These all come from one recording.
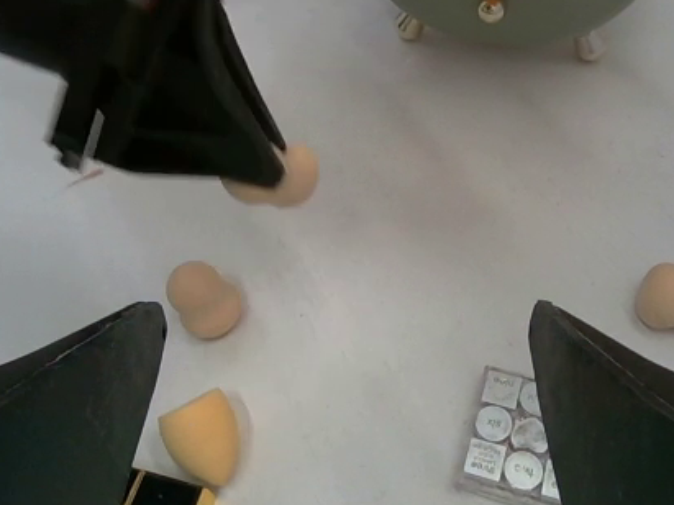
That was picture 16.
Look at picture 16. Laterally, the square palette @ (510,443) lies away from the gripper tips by 80 mm right.
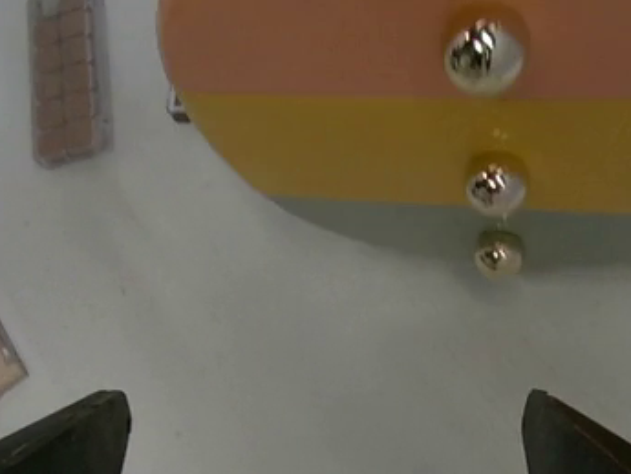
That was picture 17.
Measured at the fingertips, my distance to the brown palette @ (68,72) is 408 mm.
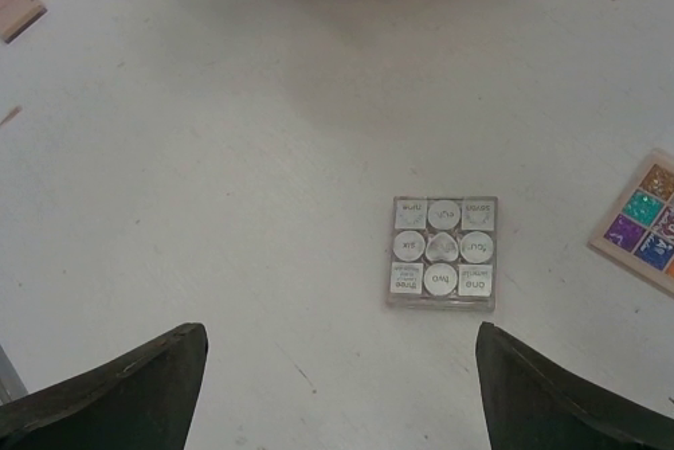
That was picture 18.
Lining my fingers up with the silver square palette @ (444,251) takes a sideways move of 54 mm right.
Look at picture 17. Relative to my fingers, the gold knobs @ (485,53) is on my right.
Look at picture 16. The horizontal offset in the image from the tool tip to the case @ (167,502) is 101 mm left.
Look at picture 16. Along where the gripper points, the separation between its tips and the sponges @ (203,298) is 137 mm.
